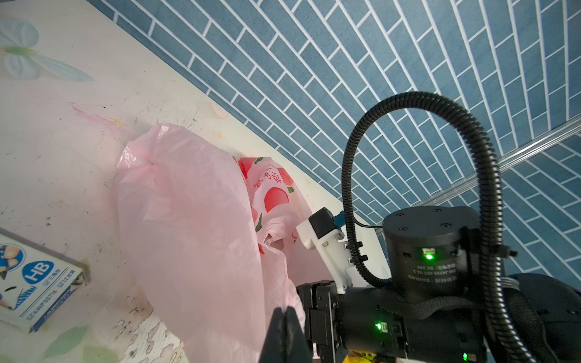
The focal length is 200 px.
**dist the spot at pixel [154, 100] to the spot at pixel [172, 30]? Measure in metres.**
0.190 metres

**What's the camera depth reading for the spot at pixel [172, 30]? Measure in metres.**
0.456 metres

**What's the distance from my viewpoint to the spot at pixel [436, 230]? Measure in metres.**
0.139 metres

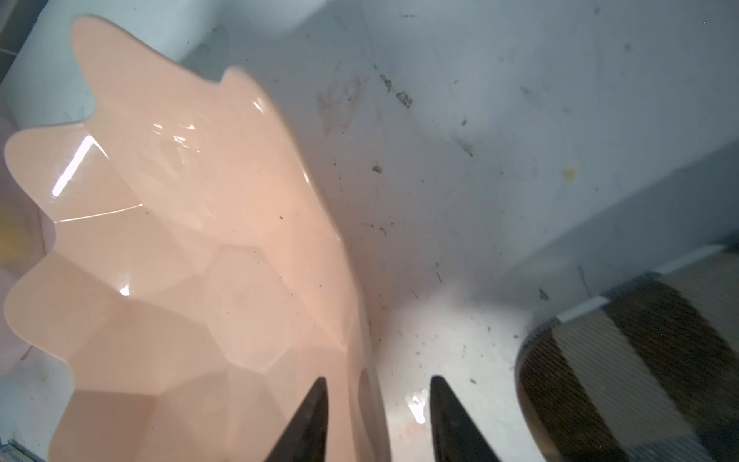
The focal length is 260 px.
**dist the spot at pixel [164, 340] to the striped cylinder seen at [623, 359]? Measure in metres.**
0.259 metres

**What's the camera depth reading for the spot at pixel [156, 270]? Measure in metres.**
0.189 metres

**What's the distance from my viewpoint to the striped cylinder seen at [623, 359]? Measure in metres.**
0.075 metres

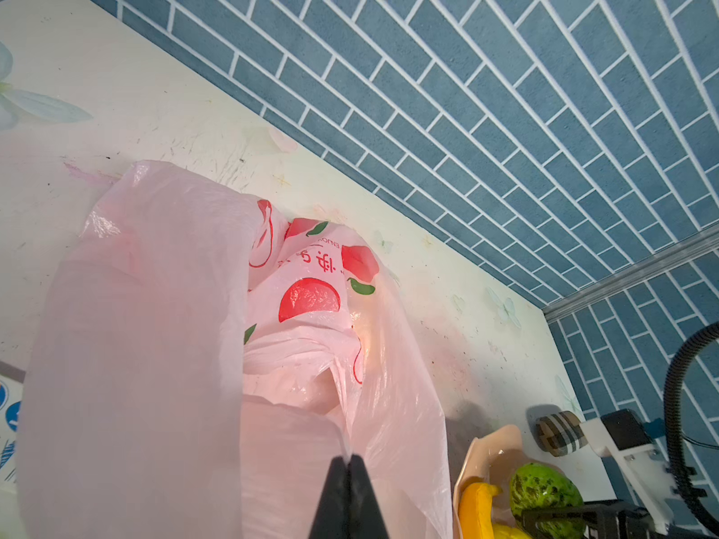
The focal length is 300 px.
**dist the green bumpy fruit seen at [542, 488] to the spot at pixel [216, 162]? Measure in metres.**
0.514 metres

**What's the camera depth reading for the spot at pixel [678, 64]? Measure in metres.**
0.473 metres

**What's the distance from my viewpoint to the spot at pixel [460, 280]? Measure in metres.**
0.648 metres

